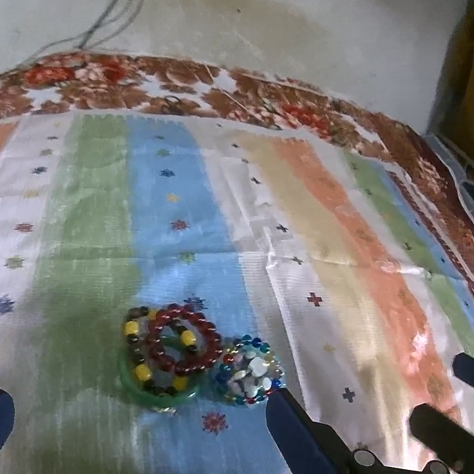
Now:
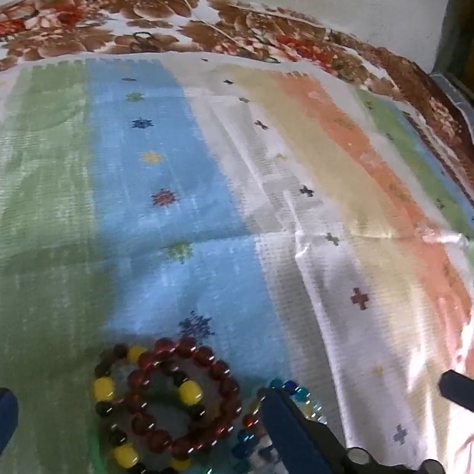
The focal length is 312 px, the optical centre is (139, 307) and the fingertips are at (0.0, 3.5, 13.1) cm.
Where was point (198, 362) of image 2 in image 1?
[194, 322]
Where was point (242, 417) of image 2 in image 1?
[223, 356]
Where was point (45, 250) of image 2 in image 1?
[96, 248]
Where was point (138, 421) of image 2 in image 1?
[153, 349]
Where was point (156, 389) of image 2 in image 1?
[165, 334]
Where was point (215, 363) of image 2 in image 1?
[206, 323]
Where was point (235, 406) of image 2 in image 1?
[218, 349]
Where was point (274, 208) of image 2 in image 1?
[255, 237]
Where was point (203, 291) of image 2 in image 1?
[201, 282]
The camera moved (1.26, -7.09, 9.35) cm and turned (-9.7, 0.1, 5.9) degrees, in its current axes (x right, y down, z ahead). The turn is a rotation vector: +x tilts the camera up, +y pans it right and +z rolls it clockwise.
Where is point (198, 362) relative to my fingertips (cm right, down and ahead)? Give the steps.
Match in image 1: (194, 322)
Lens distortion: small
Without the rotation = (194, 322) rotated by (9.7, -0.1, -5.9) degrees = (192, 263)
Shift in y = 263 - 362 = -99 px
Pixels from centre = 263 - 307 = -44 px
Depth = (focal length * move down - pixels from centre * move ahead) / shift = (312 * (-7.09) - (-44) * 9.35) / (-99) = (-2212.08 - (-411.4)) / (-99) = -1800.68 / (-99) = 18.2 cm
Right of the camera = (x - centre x) * depth / focal length = (198 - 139) * 18.2 / 312 = 3.4 cm
Down from the camera = (y - centre y) * depth / focal length = (362 - 307) * 18.2 / 312 = 3.2 cm
Offset = (right, down, depth) - fingertips = (3.4, 3.2, 18.2) - (0.0, 3.5, 13.1) = (3.4, -0.3, 5.1) cm
Would closing now pinch that exact spot? no
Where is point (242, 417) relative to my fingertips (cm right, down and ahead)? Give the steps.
Match in image 1: (223, 356)
Lens distortion: large, but it has little effect on this depth
Without the rotation = (223, 356) rotated by (9.7, -0.1, -5.9) degrees = (223, 294)
Shift in y = 294 - 417 = -123 px
Pixels from centre = 294 - 307 = -13 px
Depth = (focal length * move down - pixels from centre * move ahead) / shift = (312 * (-7.09) - (-13) * 9.35) / (-123) = (-2212.08 - (-121.55)) / (-123) = -2090.53 / (-123) = 17.0 cm
Right of the camera: about 6.1 cm
Down from the camera: about 6.5 cm
Offset = (right, down, depth) - fingertips = (6.1, 6.5, 17.0) - (0.0, 3.5, 13.1) = (6.1, 3.0, 3.9) cm
Would closing now pinch that exact spot? no
